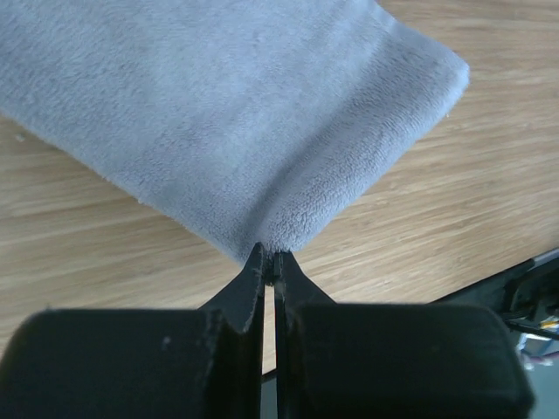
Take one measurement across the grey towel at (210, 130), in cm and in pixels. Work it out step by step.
Real size ≈ 16.3 cm
Edge pixels: (31, 130), (428, 130)
Size in pixels = 428 - 31 = 397 px
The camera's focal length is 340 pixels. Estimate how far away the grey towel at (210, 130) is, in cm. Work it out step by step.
Distance from the camera = focal length · real size / size in pixels = 340 · 16.3 / 397 = 14.0 cm
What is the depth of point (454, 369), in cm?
3.1
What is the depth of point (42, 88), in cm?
11.3
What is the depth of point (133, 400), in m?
0.029
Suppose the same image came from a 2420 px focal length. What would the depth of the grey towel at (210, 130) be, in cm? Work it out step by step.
Distance from the camera = focal length · real size / size in pixels = 2420 · 16.3 / 397 = 99.4 cm
